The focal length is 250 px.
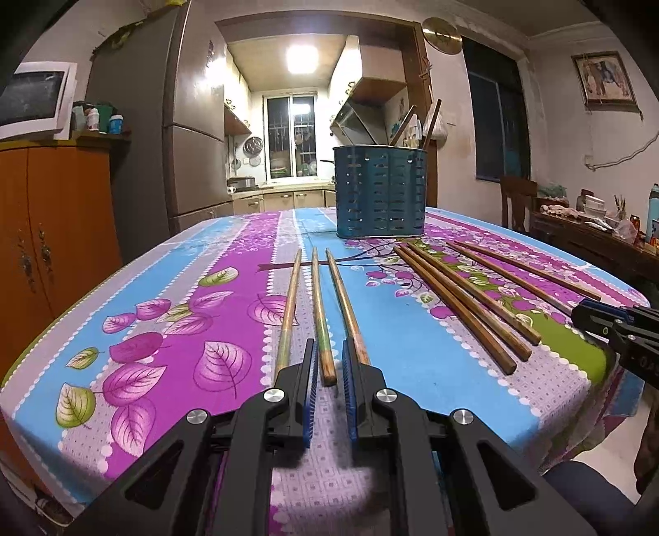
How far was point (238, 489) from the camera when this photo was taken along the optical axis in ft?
0.13

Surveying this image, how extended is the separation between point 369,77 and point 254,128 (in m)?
2.20

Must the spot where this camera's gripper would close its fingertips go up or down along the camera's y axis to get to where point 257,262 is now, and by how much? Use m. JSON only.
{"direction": "up", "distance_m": 0.057}

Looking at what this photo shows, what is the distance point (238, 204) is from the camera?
1.74 meters

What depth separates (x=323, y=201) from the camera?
3107mm

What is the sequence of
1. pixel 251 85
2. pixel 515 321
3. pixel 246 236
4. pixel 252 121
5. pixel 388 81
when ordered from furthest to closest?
pixel 252 121, pixel 251 85, pixel 388 81, pixel 246 236, pixel 515 321

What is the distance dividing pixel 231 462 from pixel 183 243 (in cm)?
48.0

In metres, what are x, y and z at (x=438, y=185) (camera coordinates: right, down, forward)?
(0.733, -0.632, 1.488)

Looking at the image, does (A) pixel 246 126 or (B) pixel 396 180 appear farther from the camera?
(A) pixel 246 126

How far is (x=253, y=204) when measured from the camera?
1931 millimetres

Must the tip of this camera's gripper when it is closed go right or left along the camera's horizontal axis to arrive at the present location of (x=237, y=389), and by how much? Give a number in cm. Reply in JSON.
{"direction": "left", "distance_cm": 4.4}

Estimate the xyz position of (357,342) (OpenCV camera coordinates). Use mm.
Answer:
(16, 35, 139)

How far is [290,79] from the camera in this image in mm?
2564

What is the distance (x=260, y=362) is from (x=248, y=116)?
3.61 m

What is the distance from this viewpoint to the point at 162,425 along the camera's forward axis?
0.08 m

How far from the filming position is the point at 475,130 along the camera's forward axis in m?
1.42

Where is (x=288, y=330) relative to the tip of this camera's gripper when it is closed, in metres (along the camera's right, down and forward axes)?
(-0.025, -0.003, 0.026)

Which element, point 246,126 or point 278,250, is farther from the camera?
point 246,126

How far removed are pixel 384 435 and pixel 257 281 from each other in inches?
7.75

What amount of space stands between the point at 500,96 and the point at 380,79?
3.588ft

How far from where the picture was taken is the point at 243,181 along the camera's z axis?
2790 millimetres

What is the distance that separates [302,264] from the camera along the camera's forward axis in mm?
277

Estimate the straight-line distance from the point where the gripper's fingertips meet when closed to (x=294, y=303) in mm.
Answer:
68

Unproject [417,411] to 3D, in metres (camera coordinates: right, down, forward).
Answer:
(0.028, 0.041, 0.068)

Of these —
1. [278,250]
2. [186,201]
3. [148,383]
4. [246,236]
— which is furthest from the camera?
[186,201]

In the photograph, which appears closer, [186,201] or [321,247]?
[321,247]

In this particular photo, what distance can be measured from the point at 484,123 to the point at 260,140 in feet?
9.39
